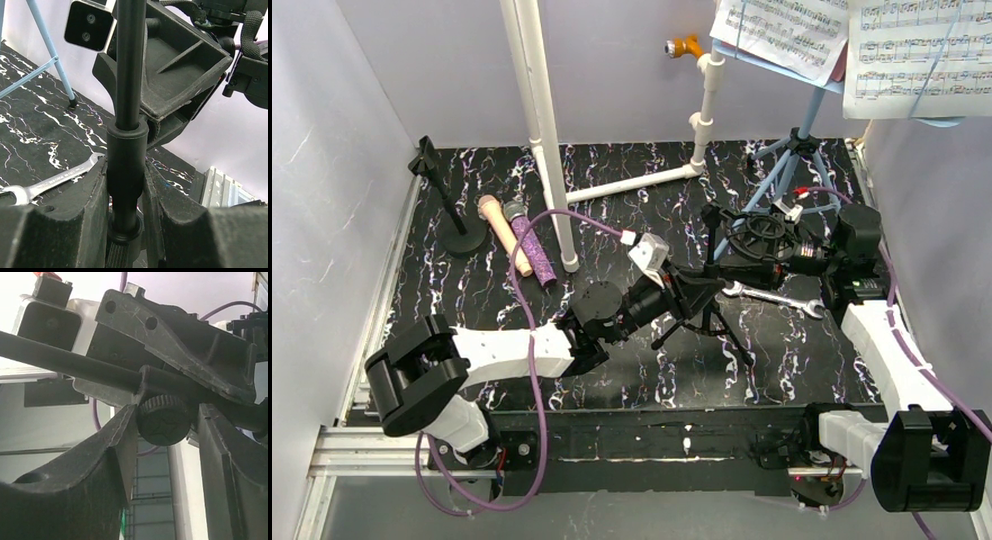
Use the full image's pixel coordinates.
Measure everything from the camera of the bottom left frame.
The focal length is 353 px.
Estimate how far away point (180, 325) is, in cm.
21.6
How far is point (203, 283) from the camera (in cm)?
91.1
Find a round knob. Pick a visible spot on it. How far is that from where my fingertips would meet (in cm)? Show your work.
Where the fingertips would meet: at (168, 407), depth ~ 14.9 cm
Round knob: at (164, 417), depth ~ 14.1 cm
Forward = object depth - fingertip depth = 14.1 - 14.9 = -0.8 cm
Right of the fingertips ~ -0.1 cm
Down from the fingertips ~ 0.3 cm
Straight-line distance = sqrt(forward**2 + right**2 + down**2) = sqrt((-0.8)**2 + (-0.1)**2 + 0.3**2) = 0.9 cm
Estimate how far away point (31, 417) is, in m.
3.53
